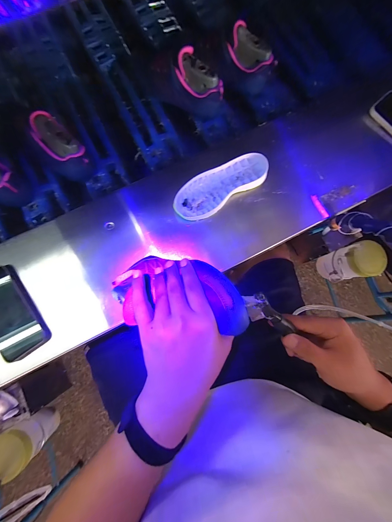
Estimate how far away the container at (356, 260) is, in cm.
51.8
